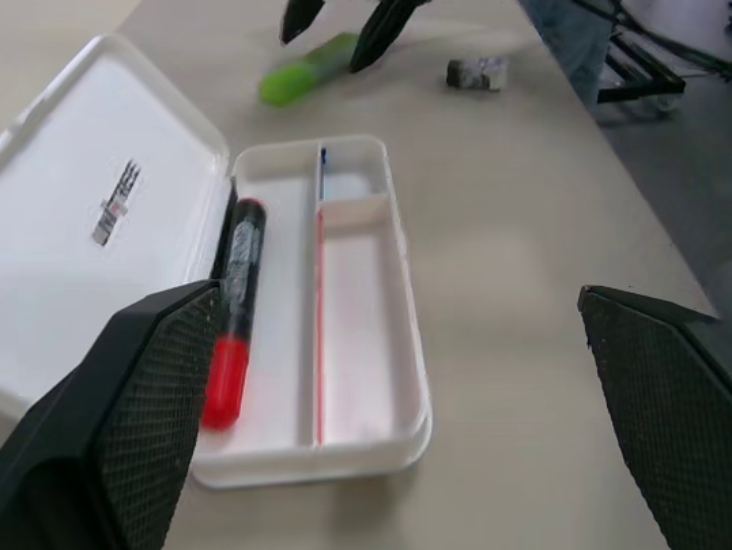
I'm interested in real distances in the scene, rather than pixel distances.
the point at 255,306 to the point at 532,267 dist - 12 centimetres.
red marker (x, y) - 230,315
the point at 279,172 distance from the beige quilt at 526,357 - No beige quilt visible.
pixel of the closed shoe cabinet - Closed shoe cabinet not found.
